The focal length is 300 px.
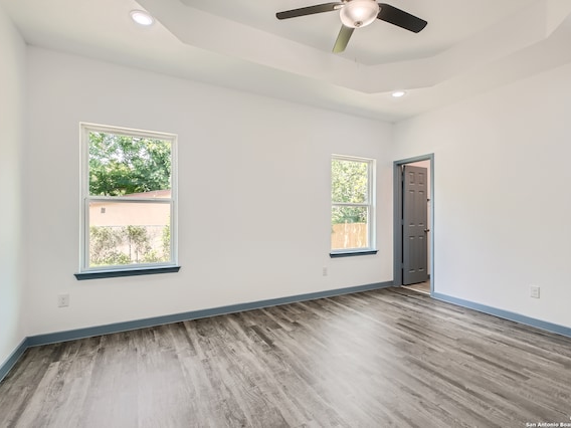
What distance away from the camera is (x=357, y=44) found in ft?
10.5

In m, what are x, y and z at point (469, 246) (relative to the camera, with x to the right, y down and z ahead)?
(2.48, 0.44, 3.92)

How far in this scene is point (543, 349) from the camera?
2.70 meters

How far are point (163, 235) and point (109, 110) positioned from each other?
143 centimetres

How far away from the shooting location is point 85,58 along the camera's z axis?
3.00 meters

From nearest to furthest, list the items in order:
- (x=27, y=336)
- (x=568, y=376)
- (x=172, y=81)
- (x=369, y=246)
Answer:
1. (x=568, y=376)
2. (x=27, y=336)
3. (x=172, y=81)
4. (x=369, y=246)

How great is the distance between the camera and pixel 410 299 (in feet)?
14.2

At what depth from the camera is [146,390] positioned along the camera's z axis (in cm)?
211

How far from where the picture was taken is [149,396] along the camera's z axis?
204 centimetres

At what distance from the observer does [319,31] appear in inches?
118

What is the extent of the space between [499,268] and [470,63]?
2410 millimetres

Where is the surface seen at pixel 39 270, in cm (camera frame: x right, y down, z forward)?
(-233, 54, 284)

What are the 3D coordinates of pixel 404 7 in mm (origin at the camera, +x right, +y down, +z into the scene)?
(1062, -1840, 2615)

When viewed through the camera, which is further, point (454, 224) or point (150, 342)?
point (454, 224)

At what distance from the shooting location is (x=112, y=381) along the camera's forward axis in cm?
223

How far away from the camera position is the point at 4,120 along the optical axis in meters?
2.33

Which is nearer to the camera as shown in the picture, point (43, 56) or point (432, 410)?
point (432, 410)

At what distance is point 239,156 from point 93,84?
164cm

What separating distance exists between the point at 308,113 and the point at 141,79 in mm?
2150

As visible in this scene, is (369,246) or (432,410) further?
(369,246)

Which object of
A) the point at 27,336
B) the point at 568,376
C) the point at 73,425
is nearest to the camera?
the point at 73,425

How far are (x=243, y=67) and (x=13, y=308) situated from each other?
120 inches

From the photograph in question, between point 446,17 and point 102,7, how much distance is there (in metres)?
2.95
